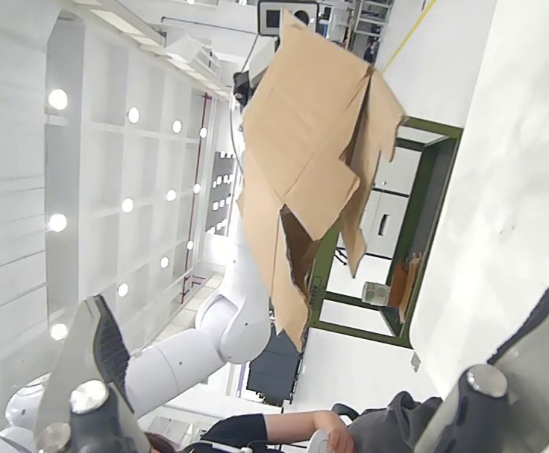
Q: Is the spot at pixel column 146, row 270 or the spot at pixel column 485, row 112 the nearer one?
A: the spot at pixel column 485, row 112
Q: What's farther from the viewpoint: the carton at pixel column 307, row 140 or the spot at pixel column 522, row 95?
A: The spot at pixel column 522, row 95, it's more distant.
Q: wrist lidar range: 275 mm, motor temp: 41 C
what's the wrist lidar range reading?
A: 275 mm
Q: What is the distance between the spot at pixel column 146, row 270 and the spot at pixel column 95, row 129, measured point to point?
A: That's roughly 2540 millimetres.
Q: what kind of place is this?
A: It's a bright indoor workspace, like a lab or workshop, with white walls and rows of round ceiling lights.
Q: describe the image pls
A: A sideways wrist-camera view shows a torn, folded piece of brown cardboard in front of a white robot arm and a green-framed structure, with part of a person at the bottom edge.
Q: What distance separates the spot at pixel column 522, row 95 from the carton at pixel column 307, row 140?
A: It's about 365 millimetres.
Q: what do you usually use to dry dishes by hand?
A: a dish towel
